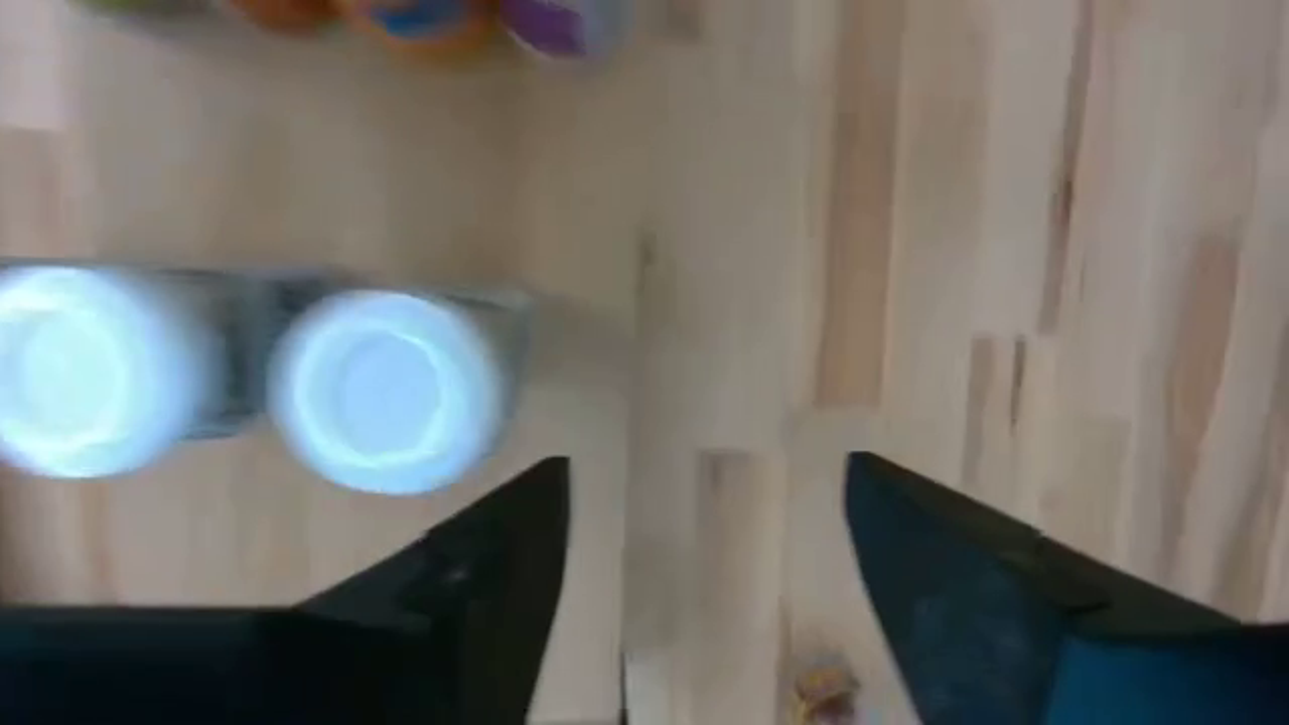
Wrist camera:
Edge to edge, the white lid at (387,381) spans 5.0 cm.
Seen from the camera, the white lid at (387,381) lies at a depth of 13.9 cm.
